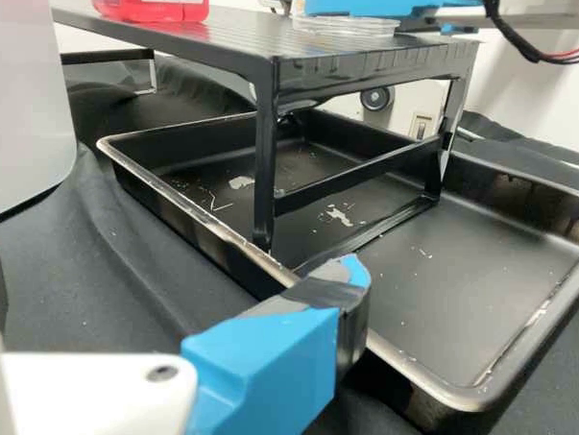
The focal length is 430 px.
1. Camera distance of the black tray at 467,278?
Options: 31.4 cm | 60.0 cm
31.4 cm
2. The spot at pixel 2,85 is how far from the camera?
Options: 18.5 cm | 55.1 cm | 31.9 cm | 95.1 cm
31.9 cm
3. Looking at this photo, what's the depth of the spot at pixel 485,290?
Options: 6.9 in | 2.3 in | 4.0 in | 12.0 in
12.0 in
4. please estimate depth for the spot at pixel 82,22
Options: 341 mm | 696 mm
341 mm
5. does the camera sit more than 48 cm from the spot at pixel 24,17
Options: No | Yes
No
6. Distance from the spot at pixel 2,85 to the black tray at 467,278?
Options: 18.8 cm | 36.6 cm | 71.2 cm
36.6 cm
